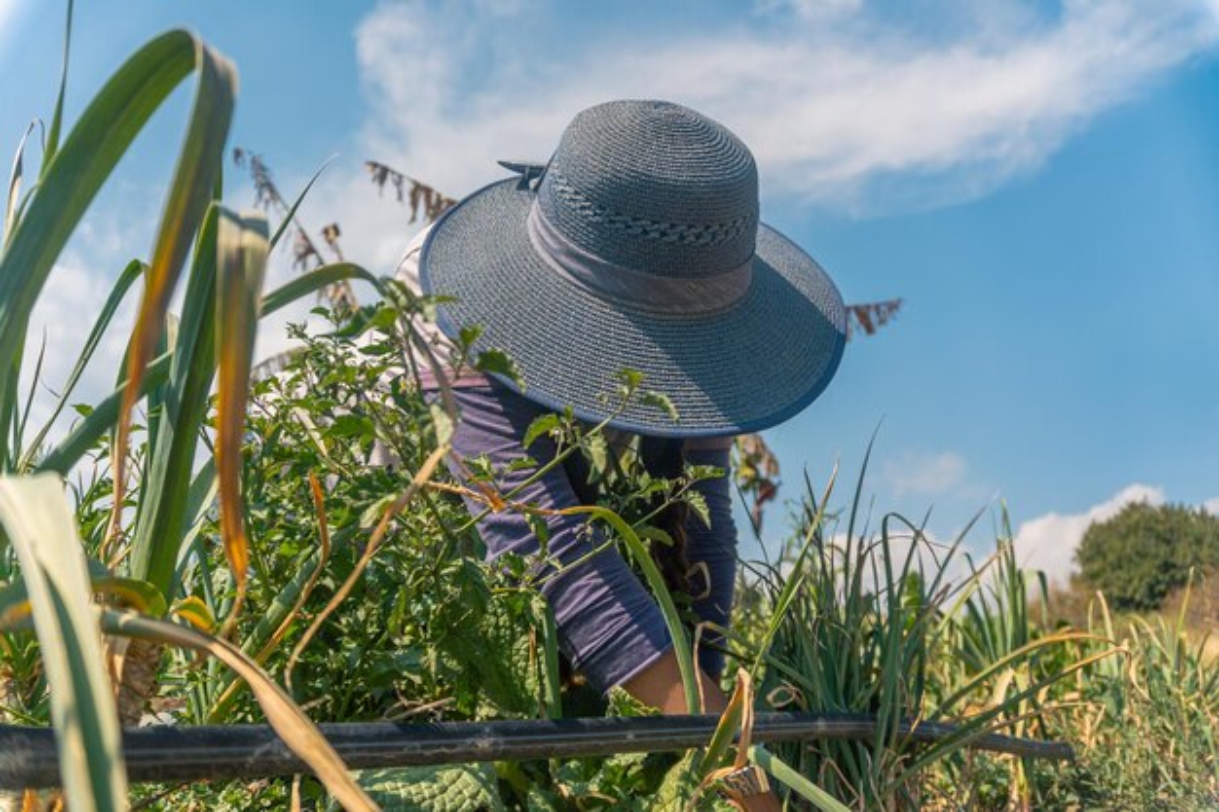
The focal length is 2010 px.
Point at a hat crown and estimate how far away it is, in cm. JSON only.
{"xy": [653, 189], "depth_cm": 176.0}
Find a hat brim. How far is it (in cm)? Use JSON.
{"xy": [616, 339], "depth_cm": 175.4}
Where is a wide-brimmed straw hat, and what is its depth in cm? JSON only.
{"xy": [639, 277], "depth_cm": 177.1}
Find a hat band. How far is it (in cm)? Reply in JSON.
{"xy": [635, 279], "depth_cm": 177.0}
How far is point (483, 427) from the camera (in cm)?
171.0
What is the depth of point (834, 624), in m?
1.809
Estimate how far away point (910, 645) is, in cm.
181.1
